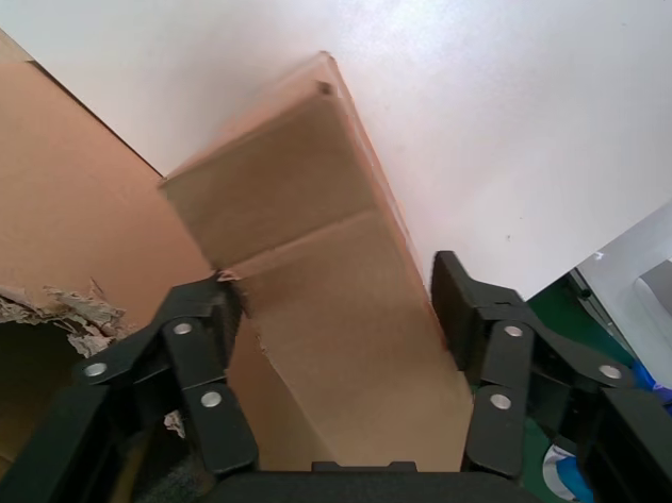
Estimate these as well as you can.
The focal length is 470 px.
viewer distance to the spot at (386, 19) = 32.7 centimetres
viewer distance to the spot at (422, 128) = 36.3 centimetres
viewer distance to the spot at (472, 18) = 32.9 centimetres
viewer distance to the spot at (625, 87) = 35.4 centimetres
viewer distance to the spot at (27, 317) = 18.1 centimetres
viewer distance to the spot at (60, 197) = 24.6 centimetres
